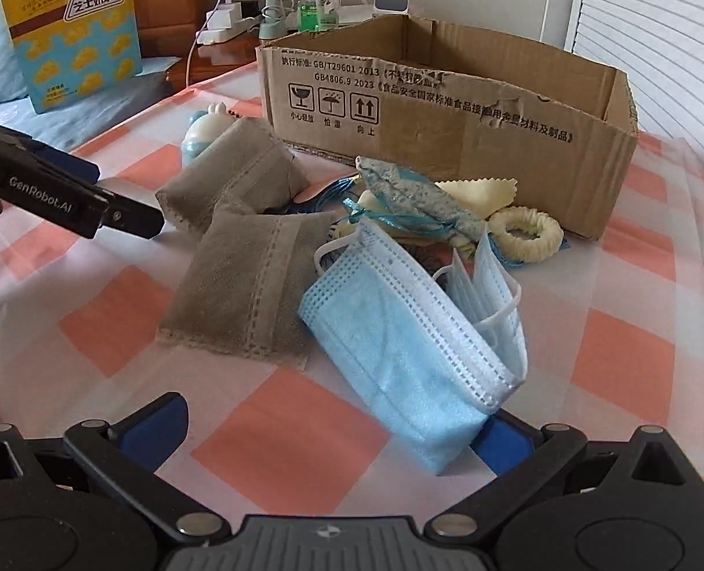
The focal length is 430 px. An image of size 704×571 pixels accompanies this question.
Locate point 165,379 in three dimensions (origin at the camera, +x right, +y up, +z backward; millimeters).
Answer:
(-78, -39, -166)

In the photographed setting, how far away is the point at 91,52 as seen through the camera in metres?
0.607

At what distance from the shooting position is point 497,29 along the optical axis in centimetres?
88.3

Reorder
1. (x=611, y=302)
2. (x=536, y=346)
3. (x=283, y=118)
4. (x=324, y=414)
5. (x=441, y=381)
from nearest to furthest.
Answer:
(x=441, y=381), (x=324, y=414), (x=536, y=346), (x=611, y=302), (x=283, y=118)

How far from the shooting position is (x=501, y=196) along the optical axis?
0.763ft

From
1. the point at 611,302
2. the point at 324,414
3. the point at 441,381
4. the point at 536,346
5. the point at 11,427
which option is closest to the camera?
the point at 11,427

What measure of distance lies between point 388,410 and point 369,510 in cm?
3.6

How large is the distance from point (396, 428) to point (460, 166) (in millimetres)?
172

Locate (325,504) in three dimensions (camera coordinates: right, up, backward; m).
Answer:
(-0.008, -0.074, -0.132)

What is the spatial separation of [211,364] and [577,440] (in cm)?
14.3

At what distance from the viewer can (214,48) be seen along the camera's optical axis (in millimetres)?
743

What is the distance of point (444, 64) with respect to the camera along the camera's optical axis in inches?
17.20

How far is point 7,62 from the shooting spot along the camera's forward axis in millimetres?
639

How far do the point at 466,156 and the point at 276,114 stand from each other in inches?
5.61

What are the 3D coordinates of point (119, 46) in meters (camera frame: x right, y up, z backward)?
(-0.434, 0.463, -0.645)

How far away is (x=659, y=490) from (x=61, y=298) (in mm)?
257

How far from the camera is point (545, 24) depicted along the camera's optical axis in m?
0.833

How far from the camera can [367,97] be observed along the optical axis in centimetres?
25.3

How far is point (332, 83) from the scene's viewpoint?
258 mm

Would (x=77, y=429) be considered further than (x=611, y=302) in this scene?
No

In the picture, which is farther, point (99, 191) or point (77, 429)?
point (99, 191)

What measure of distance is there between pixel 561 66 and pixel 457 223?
30.7 cm

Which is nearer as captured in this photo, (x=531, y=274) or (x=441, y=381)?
(x=441, y=381)
